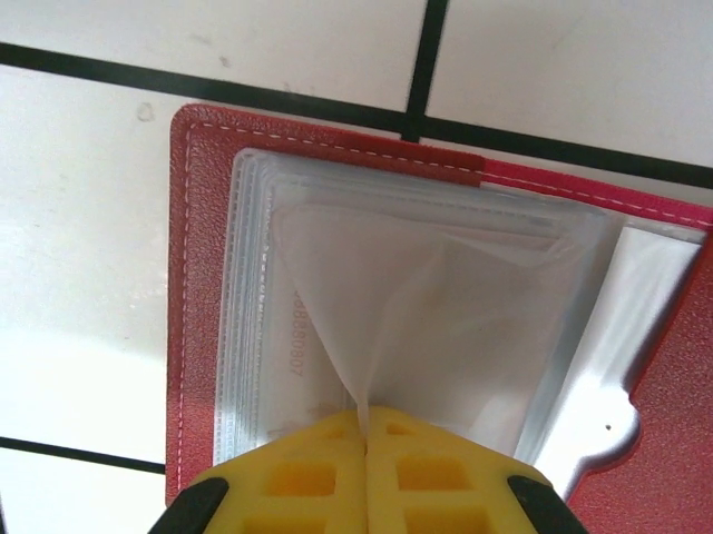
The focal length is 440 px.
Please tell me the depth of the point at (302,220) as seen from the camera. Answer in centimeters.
8.2 cm
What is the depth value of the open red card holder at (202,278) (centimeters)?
9.2 cm
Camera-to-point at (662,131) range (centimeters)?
8.1 cm
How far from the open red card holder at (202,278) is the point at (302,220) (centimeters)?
2.7 cm
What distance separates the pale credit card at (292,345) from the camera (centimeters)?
9.2 cm
